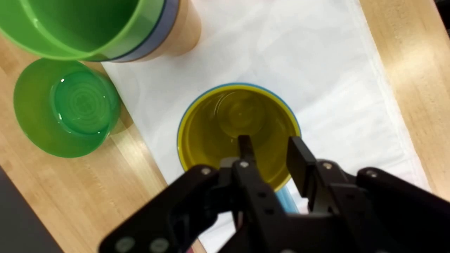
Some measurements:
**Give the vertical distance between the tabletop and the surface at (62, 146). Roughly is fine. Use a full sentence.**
The surface at (62, 146) is 3 centimetres above the tabletop.

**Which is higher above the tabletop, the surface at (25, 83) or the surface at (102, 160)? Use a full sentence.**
The one that's higher is the surface at (25, 83).

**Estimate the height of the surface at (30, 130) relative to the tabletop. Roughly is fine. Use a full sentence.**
The surface at (30, 130) is 4 centimetres above the tabletop.

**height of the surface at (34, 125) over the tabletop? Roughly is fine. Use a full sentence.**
The surface at (34, 125) is 3 centimetres above the tabletop.

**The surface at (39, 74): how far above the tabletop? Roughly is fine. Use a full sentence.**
Relative to the tabletop, the height of the surface at (39, 74) is 3 centimetres.

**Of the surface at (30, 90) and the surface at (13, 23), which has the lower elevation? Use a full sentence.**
Of the surface at (30, 90) and the surface at (13, 23), the surface at (30, 90) is lower.

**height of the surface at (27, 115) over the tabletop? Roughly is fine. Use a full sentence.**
Relative to the tabletop, the height of the surface at (27, 115) is 4 centimetres.

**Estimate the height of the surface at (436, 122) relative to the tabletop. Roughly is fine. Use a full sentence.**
Relative to the tabletop, the height of the surface at (436, 122) is 0 centimetres.

